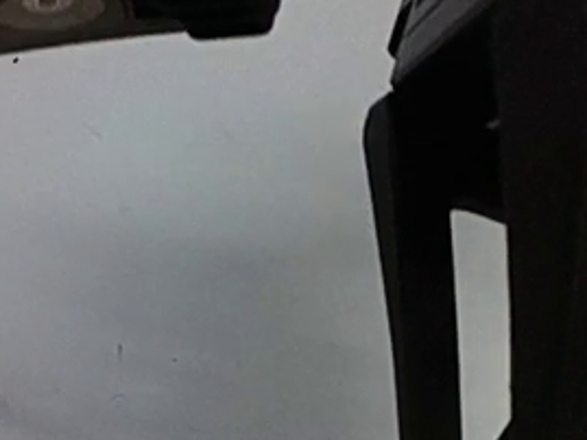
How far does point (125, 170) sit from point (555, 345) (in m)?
0.320

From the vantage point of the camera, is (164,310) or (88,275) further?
(88,275)

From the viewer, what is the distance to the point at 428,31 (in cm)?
11.1

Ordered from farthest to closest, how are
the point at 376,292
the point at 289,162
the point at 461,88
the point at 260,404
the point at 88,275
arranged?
the point at 289,162 > the point at 88,275 > the point at 376,292 > the point at 260,404 > the point at 461,88

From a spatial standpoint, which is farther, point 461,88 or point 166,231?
point 166,231

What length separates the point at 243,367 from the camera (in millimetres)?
275

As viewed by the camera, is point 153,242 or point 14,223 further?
point 14,223

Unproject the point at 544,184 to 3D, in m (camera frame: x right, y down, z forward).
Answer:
(0.024, -0.004, 0.067)

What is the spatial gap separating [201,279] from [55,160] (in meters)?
0.129

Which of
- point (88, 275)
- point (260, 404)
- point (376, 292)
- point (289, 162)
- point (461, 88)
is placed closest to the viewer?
point (461, 88)

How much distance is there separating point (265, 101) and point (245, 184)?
0.063 meters

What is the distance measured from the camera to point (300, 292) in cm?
29.6

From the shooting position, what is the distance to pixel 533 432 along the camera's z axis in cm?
7.2

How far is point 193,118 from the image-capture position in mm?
388

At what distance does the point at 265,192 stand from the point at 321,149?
0.123 ft

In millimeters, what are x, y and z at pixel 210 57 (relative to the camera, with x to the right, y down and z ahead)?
(-48, -95, 427)

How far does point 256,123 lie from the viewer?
377mm

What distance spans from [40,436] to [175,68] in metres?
0.237

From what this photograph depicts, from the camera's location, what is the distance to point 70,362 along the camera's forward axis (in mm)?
287

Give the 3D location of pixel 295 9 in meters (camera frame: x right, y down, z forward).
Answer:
(0.001, -0.132, 0.453)

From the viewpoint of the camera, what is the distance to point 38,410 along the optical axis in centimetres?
27.4

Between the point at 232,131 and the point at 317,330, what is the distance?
133 millimetres

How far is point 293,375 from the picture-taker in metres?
0.269
